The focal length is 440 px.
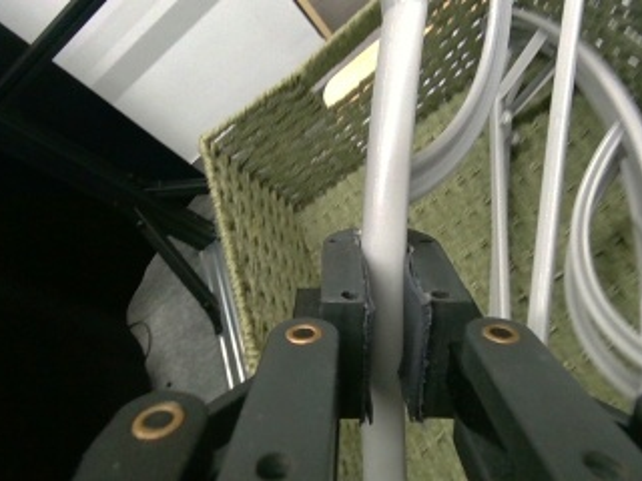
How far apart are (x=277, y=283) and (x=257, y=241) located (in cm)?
3.4

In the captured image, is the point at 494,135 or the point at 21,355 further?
the point at 21,355

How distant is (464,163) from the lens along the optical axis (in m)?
0.32

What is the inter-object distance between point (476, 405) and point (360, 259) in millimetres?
36

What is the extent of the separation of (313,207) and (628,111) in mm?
248

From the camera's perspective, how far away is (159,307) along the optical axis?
4.394ft

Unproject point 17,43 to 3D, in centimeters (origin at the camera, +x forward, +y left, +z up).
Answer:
(94.0, 65.2, 42.5)

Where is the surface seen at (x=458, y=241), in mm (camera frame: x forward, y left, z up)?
(303, -97, -1)

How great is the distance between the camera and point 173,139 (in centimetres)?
142.5

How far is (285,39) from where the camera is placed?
4.430ft

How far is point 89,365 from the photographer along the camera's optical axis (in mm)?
1048

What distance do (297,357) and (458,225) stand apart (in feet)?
0.86

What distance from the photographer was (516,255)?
277 millimetres

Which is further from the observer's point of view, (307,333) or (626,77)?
(626,77)

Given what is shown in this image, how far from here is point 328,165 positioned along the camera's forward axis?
37.3 cm

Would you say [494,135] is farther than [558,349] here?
Yes

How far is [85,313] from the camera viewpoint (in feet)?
3.63
